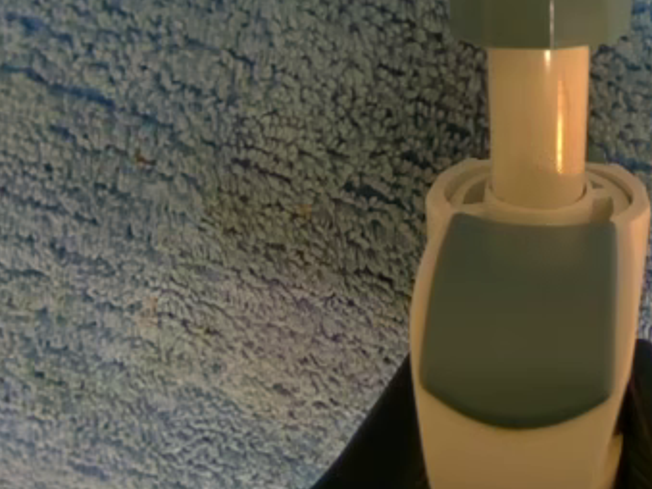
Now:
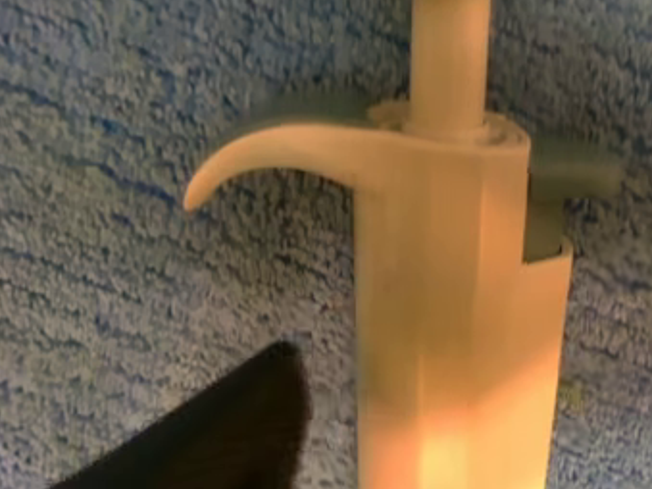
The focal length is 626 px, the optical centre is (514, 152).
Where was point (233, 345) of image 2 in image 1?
[202, 263]
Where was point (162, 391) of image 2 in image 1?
[135, 318]
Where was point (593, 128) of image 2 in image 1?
out of view
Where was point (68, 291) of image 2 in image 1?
[16, 215]
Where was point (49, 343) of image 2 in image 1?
[6, 273]
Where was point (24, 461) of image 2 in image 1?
[2, 399]
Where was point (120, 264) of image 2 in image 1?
[66, 182]
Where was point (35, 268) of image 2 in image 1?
out of view
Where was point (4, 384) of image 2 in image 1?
out of view
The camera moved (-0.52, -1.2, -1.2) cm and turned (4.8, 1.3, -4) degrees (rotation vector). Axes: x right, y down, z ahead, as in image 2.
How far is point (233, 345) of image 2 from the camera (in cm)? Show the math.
Match in image 1: (202, 263)
Lens distortion: small
Without the rotation = (202, 263) rotated by (-4.8, -1.3, 4) degrees = (169, 296)
Disparity in x = 169 - 233 = -64 px
Pixels from centre = 169 - 514 = -345 px
Depth = (focal length × move right - pixels from centre × move ahead) / disparity = (626 × (-0.52) - (-345) × (-1.2)) / (-64) = (-325.52 - 414) / (-64) = -739.52 / (-64) = 11.6 cm
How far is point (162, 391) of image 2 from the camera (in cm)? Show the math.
Match in image 1: (135, 318)
Lens distortion: small
Without the rotation = (135, 318) rotated by (-4.8, -1.3, 4) degrees = (93, 350)
Disparity in x = 93 - 162 = -69 px
Pixels from centre = 93 - 514 = -421 px
Depth = (focal length × move right - pixels from centre × move ahead) / disparity = (626 × (-0.52) - (-421) × (-1.2)) / (-69) = (-325.52 - 505.2) / (-69) = -830.72 / (-69) = 12.0 cm
